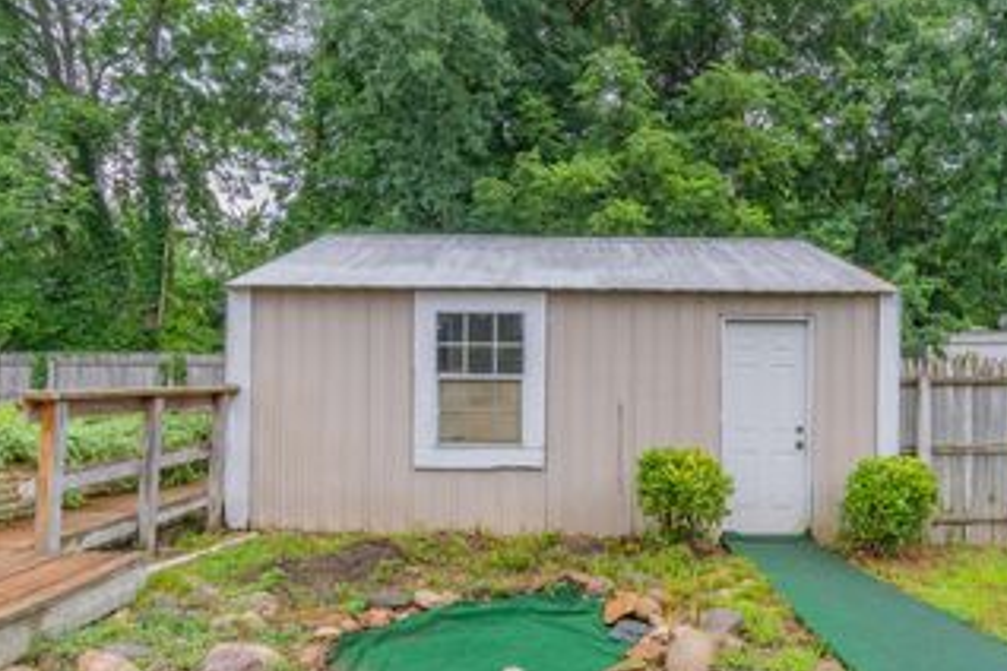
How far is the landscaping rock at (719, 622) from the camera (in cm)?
429.5
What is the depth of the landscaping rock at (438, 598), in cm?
477.7
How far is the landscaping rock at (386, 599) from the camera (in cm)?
472.7
